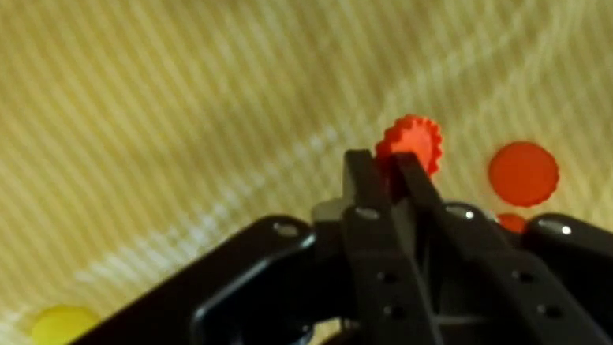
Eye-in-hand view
**Would a gripper nudging the orange disc at [521, 166] straight to the image's vertical midline push it left or right?**
left

**In a y-up frame laid over the photo, is the y component of the offset vector from the yellow disc at [65, 322] toward the orange disc at [521, 166] positive or negative?**
positive

**Switching this landscape shot to portrait by rotating it 90 degrees to the right, is the orange disc at [521, 166] above or below the yellow disc at [65, 322]?**
below

**After spinning the image a half circle, would the yellow disc at [65, 322] lie right or left of centre?**
right

